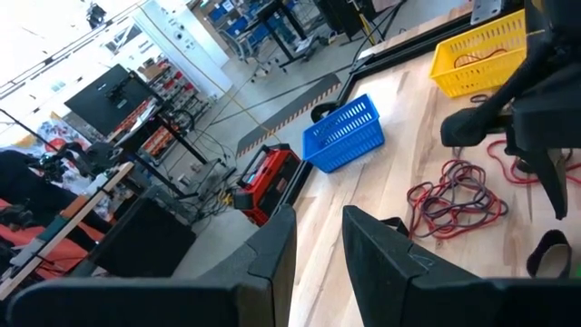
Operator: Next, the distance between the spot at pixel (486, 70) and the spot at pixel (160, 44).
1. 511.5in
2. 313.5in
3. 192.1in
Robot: 3. 192.1in
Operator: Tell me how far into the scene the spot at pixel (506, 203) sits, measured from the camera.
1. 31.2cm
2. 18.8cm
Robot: 1. 31.2cm
